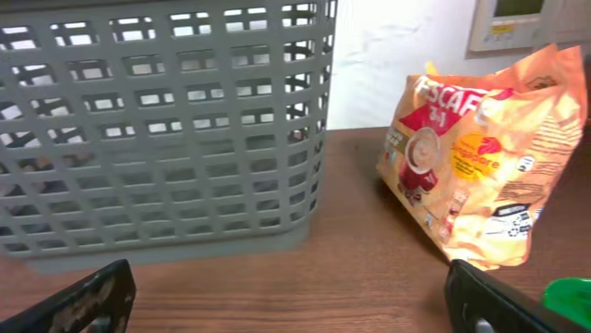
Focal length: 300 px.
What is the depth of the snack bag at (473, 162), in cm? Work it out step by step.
Real size ≈ 17.5 cm
Opposite edges: (442, 249), (509, 67)
Apparent size = √((509 - 442)² + (249 - 67)²) = 194 px
Distance = focal length · real size / apparent size = 300 · 17.5 / 194 = 27.1 cm
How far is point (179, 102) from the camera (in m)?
0.217
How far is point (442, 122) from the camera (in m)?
0.300
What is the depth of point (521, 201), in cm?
26.4
